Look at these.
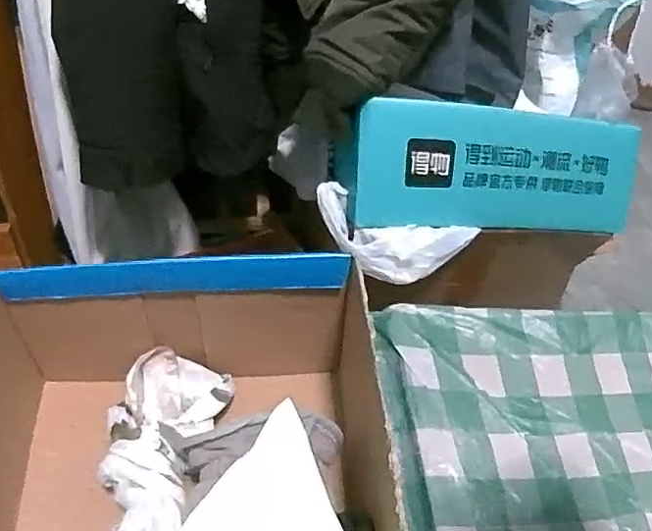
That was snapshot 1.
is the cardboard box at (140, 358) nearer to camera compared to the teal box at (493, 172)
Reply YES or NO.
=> YES
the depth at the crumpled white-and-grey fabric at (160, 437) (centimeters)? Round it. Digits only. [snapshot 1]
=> 33
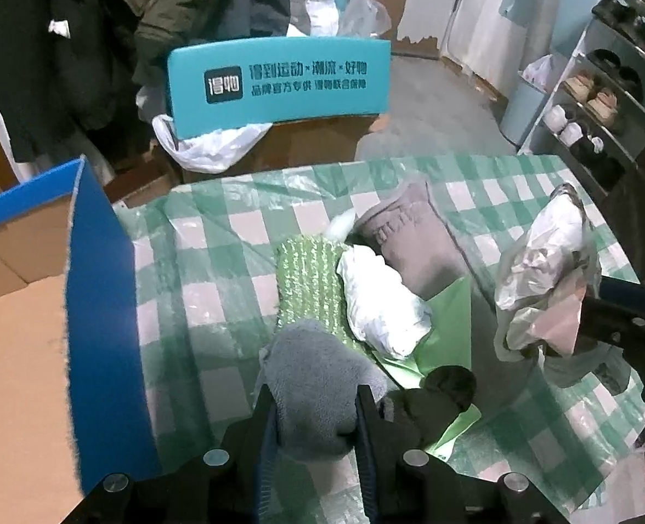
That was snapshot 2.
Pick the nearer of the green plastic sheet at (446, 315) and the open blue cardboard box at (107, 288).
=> open blue cardboard box
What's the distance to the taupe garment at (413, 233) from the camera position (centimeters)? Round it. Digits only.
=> 25
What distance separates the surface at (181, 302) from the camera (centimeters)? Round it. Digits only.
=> 24
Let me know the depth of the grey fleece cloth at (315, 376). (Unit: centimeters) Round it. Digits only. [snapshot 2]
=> 11
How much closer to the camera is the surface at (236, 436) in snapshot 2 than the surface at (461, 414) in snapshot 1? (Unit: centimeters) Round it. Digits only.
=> 32
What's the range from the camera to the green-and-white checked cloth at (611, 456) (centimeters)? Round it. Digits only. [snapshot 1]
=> 40
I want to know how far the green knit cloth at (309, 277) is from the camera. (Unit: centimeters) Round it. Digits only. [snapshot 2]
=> 26
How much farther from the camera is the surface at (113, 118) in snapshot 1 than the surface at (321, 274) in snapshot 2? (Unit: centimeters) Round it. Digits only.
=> 32
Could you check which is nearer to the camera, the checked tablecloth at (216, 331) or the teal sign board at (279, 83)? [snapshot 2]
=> checked tablecloth
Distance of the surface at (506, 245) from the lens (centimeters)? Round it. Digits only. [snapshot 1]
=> 69
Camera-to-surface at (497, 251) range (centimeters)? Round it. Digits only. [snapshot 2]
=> 34
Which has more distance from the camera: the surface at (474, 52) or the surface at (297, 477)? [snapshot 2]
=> surface at (474, 52)
